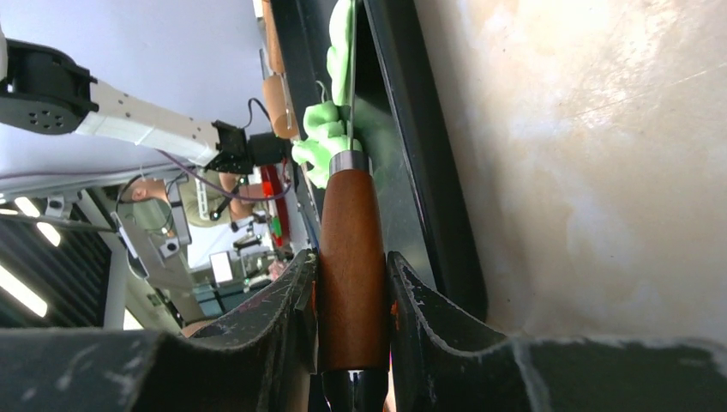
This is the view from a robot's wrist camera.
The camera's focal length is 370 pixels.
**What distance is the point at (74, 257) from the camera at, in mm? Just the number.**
3923

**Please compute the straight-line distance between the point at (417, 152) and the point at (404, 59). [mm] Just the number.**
35

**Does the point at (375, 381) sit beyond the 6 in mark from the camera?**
no

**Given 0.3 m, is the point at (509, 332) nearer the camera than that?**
yes

